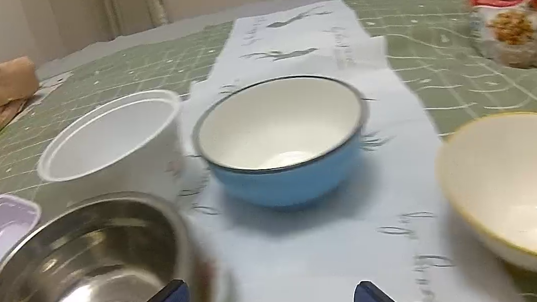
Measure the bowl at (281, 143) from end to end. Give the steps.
True span: about 13.2 cm
Edges: (214, 176), (364, 101)
Apparent span = sqrt((364 - 214)^2 + (176 - 101)^2) = 168 px
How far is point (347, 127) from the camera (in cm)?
31.1
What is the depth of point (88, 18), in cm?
190.8
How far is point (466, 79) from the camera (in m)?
0.432
